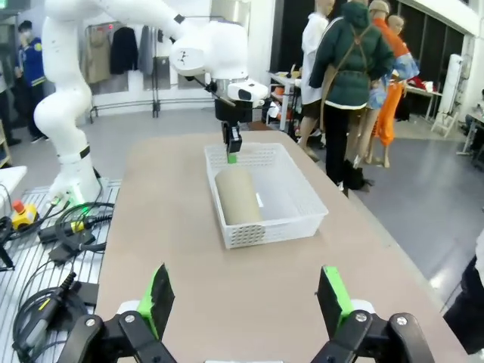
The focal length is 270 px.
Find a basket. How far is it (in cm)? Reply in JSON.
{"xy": [283, 179], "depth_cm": 73.4}
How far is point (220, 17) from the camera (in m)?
3.250
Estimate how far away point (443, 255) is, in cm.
165.8
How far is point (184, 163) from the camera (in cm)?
81.1
